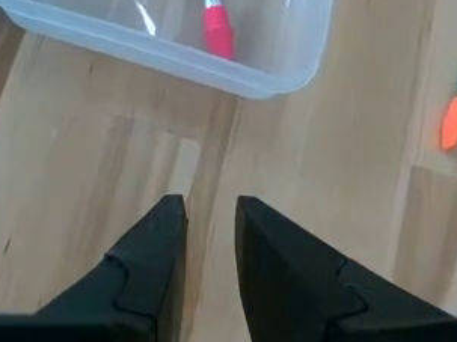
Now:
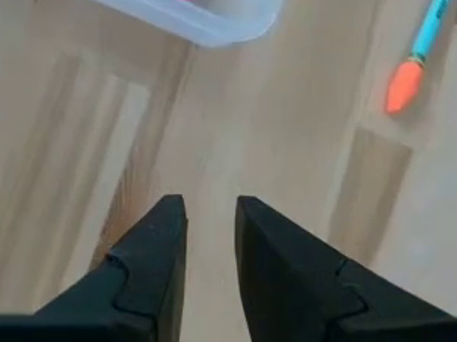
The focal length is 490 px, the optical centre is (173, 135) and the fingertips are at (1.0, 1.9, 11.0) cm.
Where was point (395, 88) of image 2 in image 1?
[449, 124]
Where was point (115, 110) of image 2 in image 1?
[170, 165]
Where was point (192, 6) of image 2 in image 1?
[235, 65]
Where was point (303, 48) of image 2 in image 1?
[349, 92]
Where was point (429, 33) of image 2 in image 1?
out of view
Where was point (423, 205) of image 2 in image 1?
out of view
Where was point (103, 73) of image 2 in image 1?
[156, 131]
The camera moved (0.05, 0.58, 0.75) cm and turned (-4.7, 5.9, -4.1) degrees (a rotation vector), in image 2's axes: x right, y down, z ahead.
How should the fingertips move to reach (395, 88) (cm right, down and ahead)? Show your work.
In image 1: (449, 124)
Lens distortion: small
With the camera's turn undone = (449, 124) rotated by (4.7, -5.9, 4.1) degrees = (388, 102)
Disparity in y = 102 − 88 = 14 px
Pixels from centre = 102 − 135 = -33 px
Depth = (focal length × move down − pixels from centre × move ahead) / disparity = (490 × 0.58 − (-33) × 0.75) / 14 = (284.2 − (-24.75)) / 14 = 308.95 / 14 = 22.1 cm
Right of the camera = (x − centre x) × depth / focal length = (395 − 173) × 22.1 / 490 = 10.0 cm
Down from the camera = (y − centre y) × depth / focal length = (88 − 135) × 22.1 / 490 = -2.1 cm
Offset = (right, down, depth) − fingertips = (10.0, -2.1, 22.1) − (1.0, 1.9, 11.0) = (9.0, -4.0, 11.1) cm
Between the fingers? no
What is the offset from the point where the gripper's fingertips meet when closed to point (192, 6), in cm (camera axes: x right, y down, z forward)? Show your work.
In image 1: (235, 65)
Lens distortion: small
With the camera's turn undone = (235, 65) rotated by (4.7, -5.9, 4.1) degrees = (191, 27)
Disparity in y = 27 − 6 = 21 px
Pixels from centre = 27 − 135 = -108 px
Depth = (focal length × move down − pixels from centre × move ahead) / disparity = (490 × 0.58 − (-108) × 0.75) / 21 = (284.2 − (-81)) / 21 = 365.2 / 21 = 17.4 cm
Right of the camera = (x − centre x) × depth / focal length = (192 − 173) × 17.4 / 490 = 0.7 cm
Down from the camera = (y − centre y) × depth / focal length = (6 − 135) × 17.4 / 490 = -4.6 cm
Offset = (right, down, depth) − fingertips = (0.7, -4.6, 17.4) − (1.0, 1.9, 11.0) = (-0.3, -6.5, 6.4) cm
Between the fingers? no
